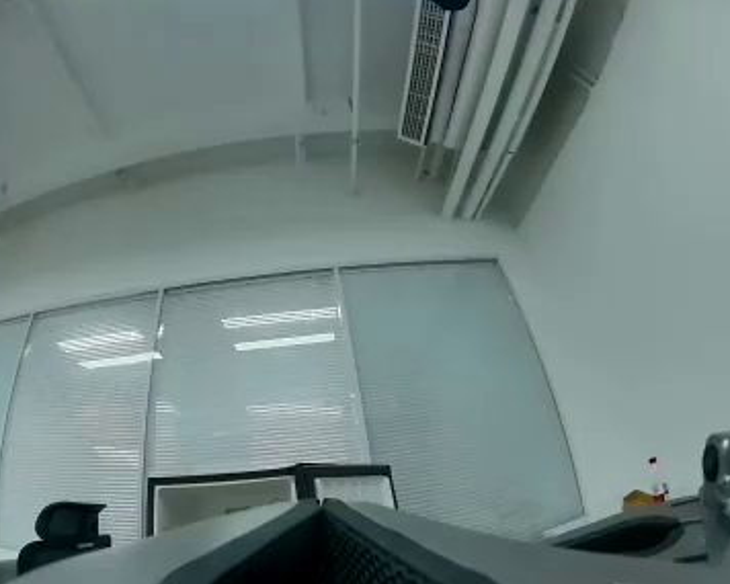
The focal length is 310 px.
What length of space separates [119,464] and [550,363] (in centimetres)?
232.3

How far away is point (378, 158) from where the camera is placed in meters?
2.475

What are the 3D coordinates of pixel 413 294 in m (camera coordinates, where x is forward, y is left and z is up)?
(1.801, -0.276, -0.009)

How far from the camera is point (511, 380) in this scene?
5.169 feet

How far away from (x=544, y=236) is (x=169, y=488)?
2.235 meters

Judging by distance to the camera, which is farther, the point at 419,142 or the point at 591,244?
the point at 419,142

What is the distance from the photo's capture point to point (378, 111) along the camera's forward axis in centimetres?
204.3

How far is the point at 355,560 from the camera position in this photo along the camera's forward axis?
72 millimetres

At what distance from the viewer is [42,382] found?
3.864 ft

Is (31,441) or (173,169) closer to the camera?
(31,441)

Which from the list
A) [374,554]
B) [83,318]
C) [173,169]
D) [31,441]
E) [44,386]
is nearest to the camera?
[374,554]

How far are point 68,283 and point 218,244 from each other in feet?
3.637

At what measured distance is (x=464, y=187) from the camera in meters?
1.958

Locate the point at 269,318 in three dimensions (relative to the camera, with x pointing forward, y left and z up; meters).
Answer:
(1.605, 0.507, -0.136)

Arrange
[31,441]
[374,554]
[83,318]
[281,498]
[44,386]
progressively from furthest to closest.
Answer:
[83,318] > [44,386] > [31,441] > [281,498] > [374,554]

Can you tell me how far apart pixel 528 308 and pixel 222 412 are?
180.5 cm

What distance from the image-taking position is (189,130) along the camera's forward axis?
183.7cm

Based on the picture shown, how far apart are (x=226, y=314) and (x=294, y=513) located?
1.668m

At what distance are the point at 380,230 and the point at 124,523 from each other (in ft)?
7.057

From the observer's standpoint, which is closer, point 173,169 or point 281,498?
point 281,498

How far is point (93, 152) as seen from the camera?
168.1cm

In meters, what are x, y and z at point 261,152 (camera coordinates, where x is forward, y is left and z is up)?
(2.246, 0.754, 1.088)

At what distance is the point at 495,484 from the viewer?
4.112 ft
